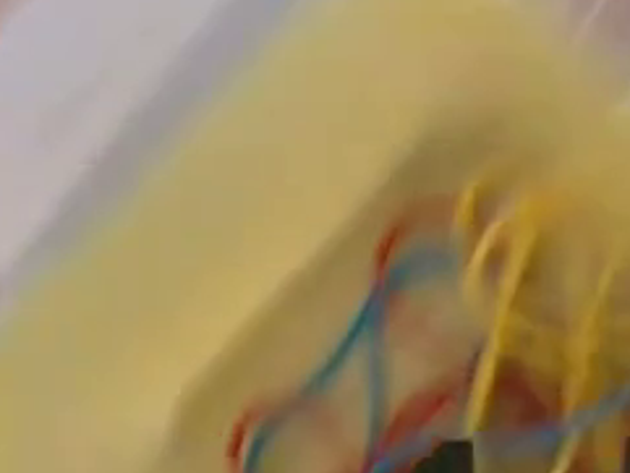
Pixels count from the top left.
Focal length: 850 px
**Question:** Of the spot at pixel (558, 359) and the spot at pixel (9, 320), which is a longer way from the camera?
**Answer:** spot at pixel (9, 320)

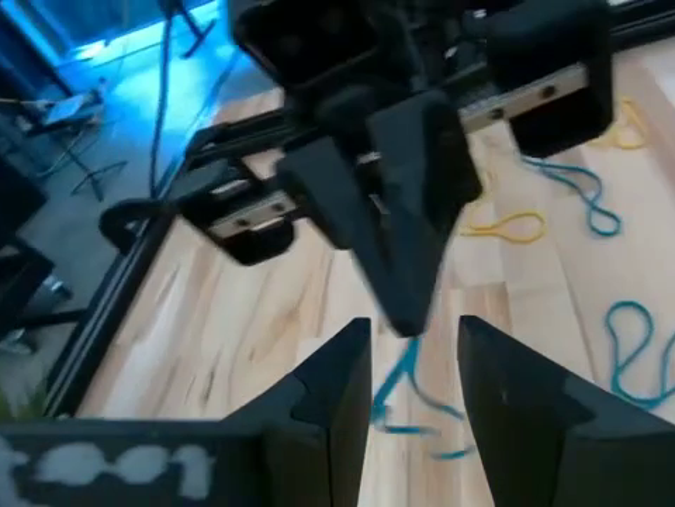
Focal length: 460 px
**Question:** Of the spot at pixel (130, 95) and the spot at pixel (646, 234), which is a longer way from the camera?
**Answer:** spot at pixel (130, 95)

